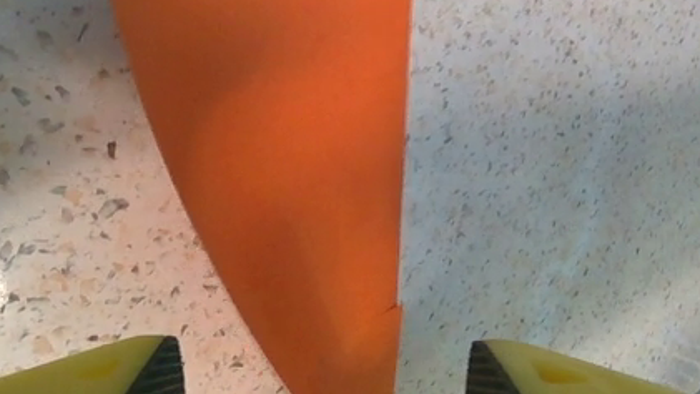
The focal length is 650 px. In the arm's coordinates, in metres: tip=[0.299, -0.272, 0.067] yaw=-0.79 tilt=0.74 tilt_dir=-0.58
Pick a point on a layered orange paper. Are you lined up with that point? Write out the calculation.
Layered orange paper: pixel (273, 77)
Going straight down, the gripper lands at: (143, 229)
Gap right in the picture ~ 0.032 m
Gap up in the picture ~ 0.027 m
Picture right, in the arm's axes = (cos(yaw), sin(yaw)) = (cos(-0.79), sin(-0.79)) = (0.704, -0.710)
Picture up, in the arm's axes = (-sin(yaw), cos(yaw)) = (0.710, 0.704)
Move = gap right * picture right + gap up * picture up = 0.032 * (0.704, -0.710) + 0.027 * (0.710, 0.704) = (0.042, -0.004) m
New position = tip + move = (0.299, -0.272) + (0.042, -0.004) = (0.341, -0.276) m
Length of the move = sqrt(0.042**2 + (-0.004)**2) = 0.042 m
Lined up (within 0.02 m)? 0.042 >= 0.02, so no
